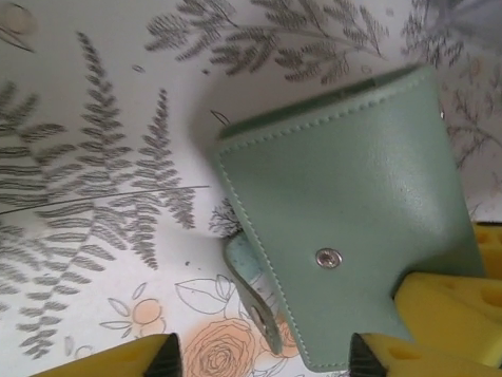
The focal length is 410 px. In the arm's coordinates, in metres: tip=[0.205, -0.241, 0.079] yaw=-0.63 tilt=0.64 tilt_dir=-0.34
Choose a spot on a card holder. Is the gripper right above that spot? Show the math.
Card holder: pixel (360, 196)
Spot straight below the gripper: (156, 259)
Error right in the picture ~ 0.052 m
Error up in the picture ~ 0.023 m
Picture right, in the arm's axes = (cos(yaw), sin(yaw)) = (cos(-0.63), sin(-0.63)) = (0.808, -0.589)
Picture up, in the arm's axes = (-sin(yaw), cos(yaw)) = (0.589, 0.808)
Move = error right * picture right + error up * picture up = 0.052 * (0.808, -0.589) + 0.023 * (0.589, 0.808) = (0.056, -0.012) m
New position = tip + move = (0.205, -0.241) + (0.056, -0.012) = (0.261, -0.253) m
Length of the move = sqrt(0.056**2 + (-0.012)**2) = 0.057 m
Lined up (within 0.02 m)? 0.057 >= 0.02, so no
